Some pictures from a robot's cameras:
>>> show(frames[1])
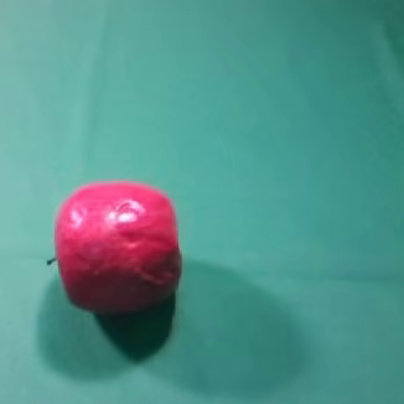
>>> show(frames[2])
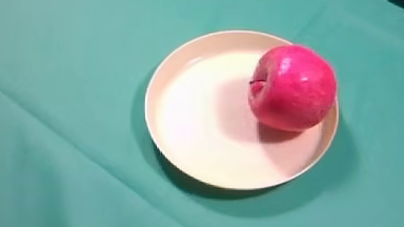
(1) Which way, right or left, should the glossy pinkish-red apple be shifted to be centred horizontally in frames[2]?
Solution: Left
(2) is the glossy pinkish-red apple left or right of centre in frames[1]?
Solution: Left
